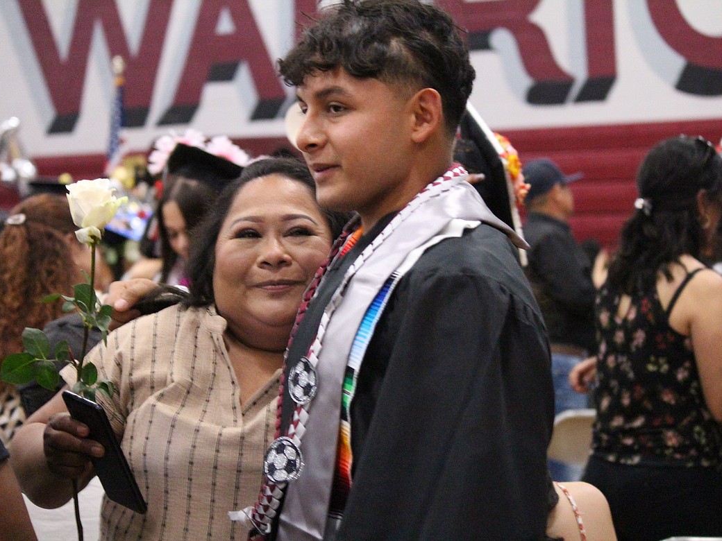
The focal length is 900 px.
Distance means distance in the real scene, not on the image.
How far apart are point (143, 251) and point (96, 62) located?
4.23 meters

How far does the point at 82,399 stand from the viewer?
4.71 ft

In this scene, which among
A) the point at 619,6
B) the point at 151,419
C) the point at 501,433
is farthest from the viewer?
the point at 619,6

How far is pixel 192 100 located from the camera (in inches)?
291

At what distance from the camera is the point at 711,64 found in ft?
20.1

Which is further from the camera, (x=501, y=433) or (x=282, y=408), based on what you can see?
(x=282, y=408)

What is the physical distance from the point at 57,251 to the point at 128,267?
8.58 feet

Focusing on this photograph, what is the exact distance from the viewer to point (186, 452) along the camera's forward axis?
61.3 inches

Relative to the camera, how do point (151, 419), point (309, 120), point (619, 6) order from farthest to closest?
point (619, 6)
point (151, 419)
point (309, 120)

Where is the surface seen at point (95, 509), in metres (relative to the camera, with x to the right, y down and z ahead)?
(-0.64, 0.58, 2.17)

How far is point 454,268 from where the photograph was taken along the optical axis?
3.76ft

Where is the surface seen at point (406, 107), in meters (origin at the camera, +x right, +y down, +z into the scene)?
(0.07, -0.24, 1.30)

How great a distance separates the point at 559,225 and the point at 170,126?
4.09 metres

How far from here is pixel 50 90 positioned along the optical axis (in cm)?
783

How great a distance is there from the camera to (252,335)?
1.73 metres

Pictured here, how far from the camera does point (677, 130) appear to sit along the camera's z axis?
6241 mm

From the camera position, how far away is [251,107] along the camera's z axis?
7.24 m

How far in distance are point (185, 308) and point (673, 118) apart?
5260 mm

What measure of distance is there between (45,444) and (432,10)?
0.97 m

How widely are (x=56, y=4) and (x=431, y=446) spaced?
7.62m

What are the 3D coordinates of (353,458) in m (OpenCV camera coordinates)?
(-0.01, 0.25, 1.21)

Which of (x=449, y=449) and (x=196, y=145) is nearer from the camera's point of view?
(x=449, y=449)

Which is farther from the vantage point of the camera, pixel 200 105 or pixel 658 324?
pixel 200 105
